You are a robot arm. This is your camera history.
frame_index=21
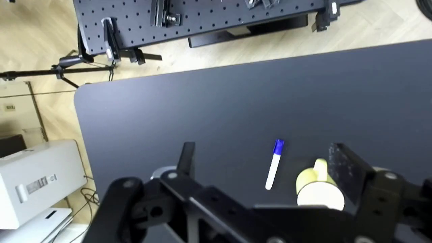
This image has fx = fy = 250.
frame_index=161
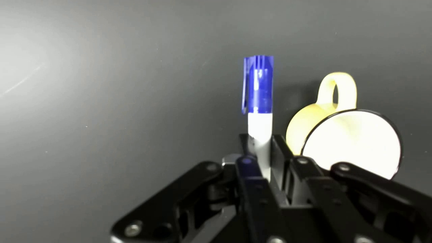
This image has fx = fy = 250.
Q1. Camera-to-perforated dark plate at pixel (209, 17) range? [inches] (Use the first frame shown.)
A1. 22.0

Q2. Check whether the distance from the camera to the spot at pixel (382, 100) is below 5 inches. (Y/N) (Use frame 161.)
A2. N

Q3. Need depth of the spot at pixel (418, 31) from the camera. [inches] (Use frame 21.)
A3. 40.5

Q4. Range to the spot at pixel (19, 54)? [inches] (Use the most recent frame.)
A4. 12.3

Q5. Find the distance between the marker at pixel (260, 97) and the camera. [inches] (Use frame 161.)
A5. 6.2

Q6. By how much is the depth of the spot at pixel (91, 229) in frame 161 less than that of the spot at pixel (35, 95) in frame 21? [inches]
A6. 52.9

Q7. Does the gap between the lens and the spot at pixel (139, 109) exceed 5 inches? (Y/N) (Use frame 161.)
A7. Y

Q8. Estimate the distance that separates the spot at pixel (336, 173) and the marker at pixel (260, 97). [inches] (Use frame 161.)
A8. 2.5

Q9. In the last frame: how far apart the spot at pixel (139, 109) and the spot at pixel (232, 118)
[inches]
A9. 4.8

